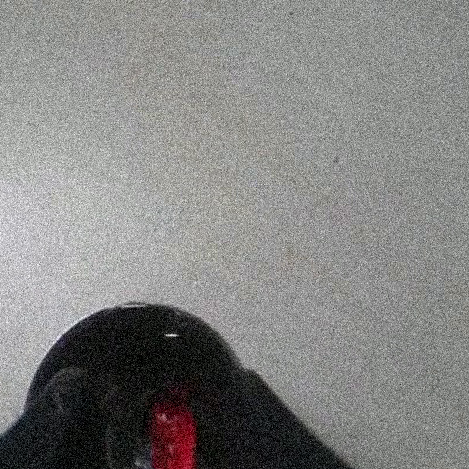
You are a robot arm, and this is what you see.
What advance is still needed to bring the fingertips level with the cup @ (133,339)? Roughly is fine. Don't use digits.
six centimetres
